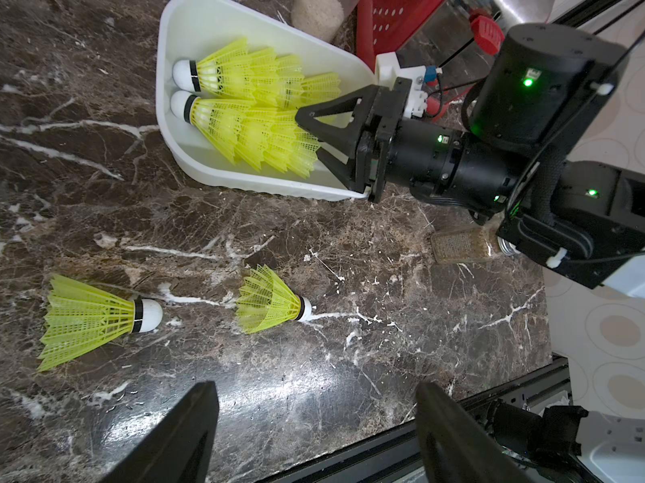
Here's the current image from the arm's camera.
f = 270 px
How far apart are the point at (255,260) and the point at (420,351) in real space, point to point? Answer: 28.7 cm
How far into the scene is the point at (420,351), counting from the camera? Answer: 41.8 cm
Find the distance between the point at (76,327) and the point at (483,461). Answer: 24.3 cm
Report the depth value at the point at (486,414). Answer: 46.2 cm
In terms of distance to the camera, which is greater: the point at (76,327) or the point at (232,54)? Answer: The point at (232,54)
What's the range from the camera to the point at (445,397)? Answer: 8.6 cm
